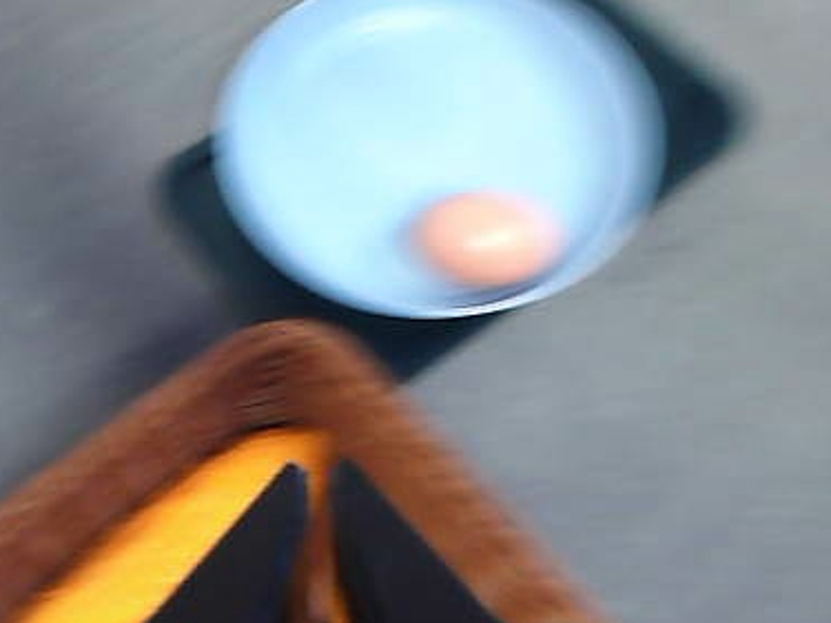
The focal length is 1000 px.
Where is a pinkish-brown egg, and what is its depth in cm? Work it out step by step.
Location: (484, 236)
Edge pixels: (489, 191), (489, 287)
Size in pixels = 287 - 191 = 96 px
Actual size ≈ 4.3 cm
Depth = focal length × actual size / size in pixels = 1000 × 4.3 / 96 = 44.8 cm
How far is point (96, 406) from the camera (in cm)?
46.5
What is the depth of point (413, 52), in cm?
54.3
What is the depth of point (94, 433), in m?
0.46
